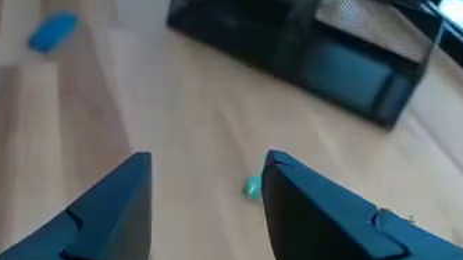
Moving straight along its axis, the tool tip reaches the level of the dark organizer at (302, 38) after 29.5 centimeters.
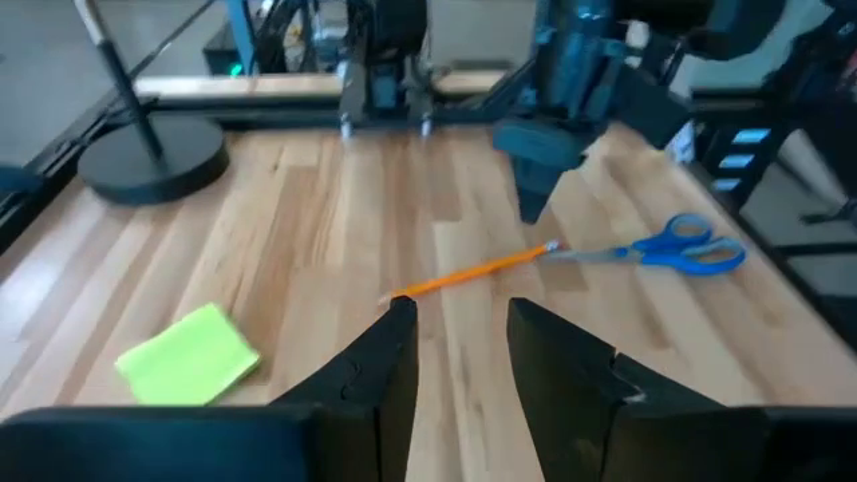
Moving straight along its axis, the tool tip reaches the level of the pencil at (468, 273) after 26.6 centimeters.
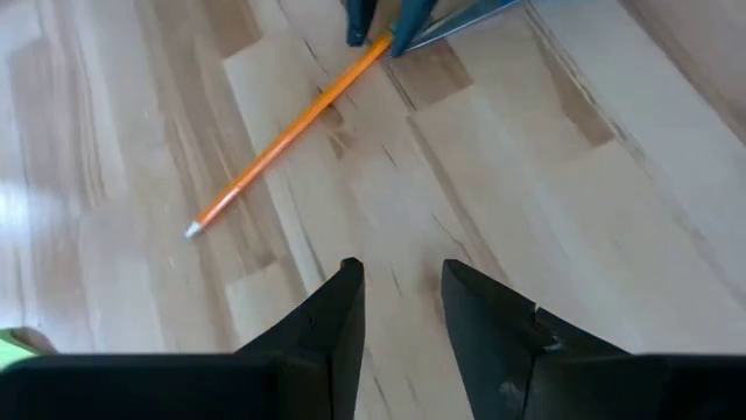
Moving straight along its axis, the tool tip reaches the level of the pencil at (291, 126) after 13.4 centimeters.
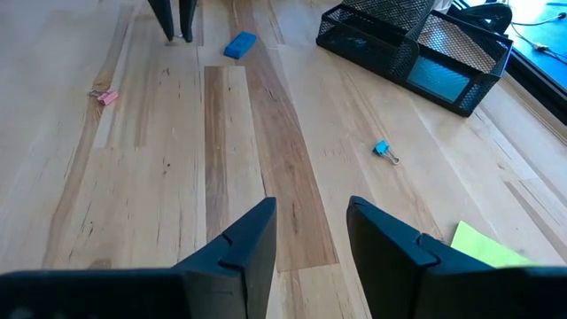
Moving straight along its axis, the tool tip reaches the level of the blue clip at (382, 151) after 15.4 centimeters.
